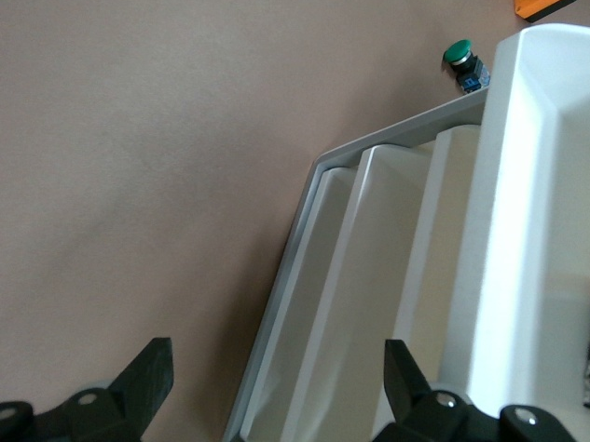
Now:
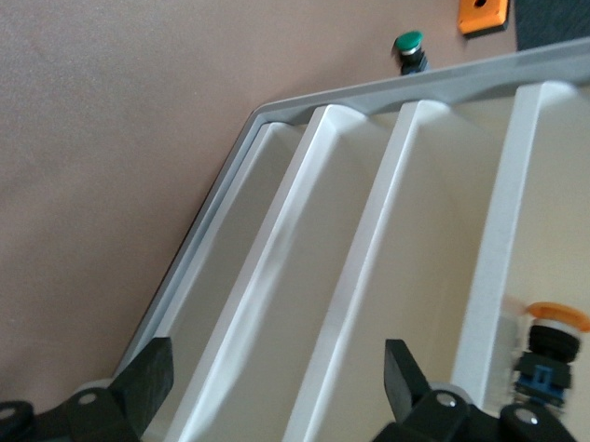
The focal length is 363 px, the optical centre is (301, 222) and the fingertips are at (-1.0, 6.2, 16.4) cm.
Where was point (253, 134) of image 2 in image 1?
[316, 182]
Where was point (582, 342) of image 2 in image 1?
out of view
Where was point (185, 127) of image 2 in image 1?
[259, 191]
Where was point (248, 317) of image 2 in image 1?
[332, 337]
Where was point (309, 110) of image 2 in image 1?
[359, 153]
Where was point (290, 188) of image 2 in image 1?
[350, 225]
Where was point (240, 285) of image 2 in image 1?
[322, 308]
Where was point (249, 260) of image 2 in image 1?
[327, 285]
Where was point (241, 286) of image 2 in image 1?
[323, 309]
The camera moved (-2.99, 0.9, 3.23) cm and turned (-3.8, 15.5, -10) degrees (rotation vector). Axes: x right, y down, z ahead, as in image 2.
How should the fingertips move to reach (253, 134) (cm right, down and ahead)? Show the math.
Match in image 1: (316, 182)
Lens distortion: small
Corrected for the turn = (316, 182) rotated by (3.8, -15.5, 10) degrees = (226, 151)
Parallax in x = 226 - 253 = -27 px
Pixels from centre = 226 - 301 = -75 px
Depth = (focal length * move right - pixels from centre * move ahead) / parallax = (363 * (-2.99) - (-75) * 3.23) / (-27) = (-1085.37 - (-242.25)) / (-27) = -843.12 / (-27) = 31.2 cm
Right of the camera = (x - centre x) * depth / focal length = (253 - 301) * 31.2 / 363 = -4.1 cm
Down from the camera = (y - centre y) * depth / focal length = (134 - 222) * 31.2 / 363 = -7.6 cm
From the fingertips = (right, down, depth) - fingertips = (-4.1, -7.6, 31.2) - (-1.0, 6.2, 16.4) = (-3.1, -13.8, 14.8) cm
Would closing now pinch that exact spot? no
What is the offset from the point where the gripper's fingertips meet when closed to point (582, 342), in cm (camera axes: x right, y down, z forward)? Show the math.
Match in image 1: out of view, so can't triangulate
Depth by eye: about 24.6 cm
Right of the camera: about 19.3 cm
Down from the camera: about 8.3 cm
From the fingertips = (right, down, depth) - fingertips = (19.3, 8.3, 24.6) - (-1.0, 6.2, 16.4) = (20.3, 2.1, 8.2) cm
Would closing now pinch that exact spot? no
